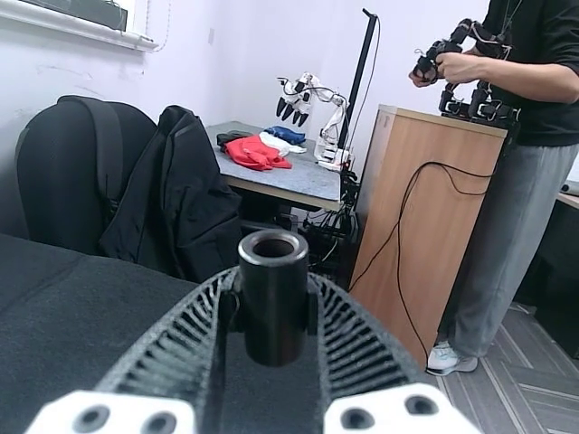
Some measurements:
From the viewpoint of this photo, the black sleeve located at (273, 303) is 0.117 meters away.
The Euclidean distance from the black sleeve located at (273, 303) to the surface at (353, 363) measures 0.032 meters.
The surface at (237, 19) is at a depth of 2.090 meters.
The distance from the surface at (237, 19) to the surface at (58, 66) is 1.417 meters.
